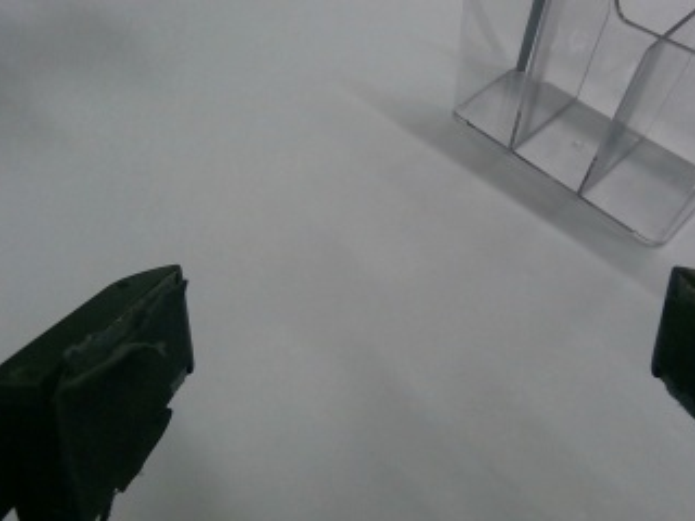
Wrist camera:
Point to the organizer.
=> (611, 120)
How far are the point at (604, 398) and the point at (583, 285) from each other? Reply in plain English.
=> Straight line: 49 mm.
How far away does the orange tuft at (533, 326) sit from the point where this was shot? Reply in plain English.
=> This photo doesn't show any orange tuft.
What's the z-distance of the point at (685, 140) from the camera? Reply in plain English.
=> Estimated at 163 mm.
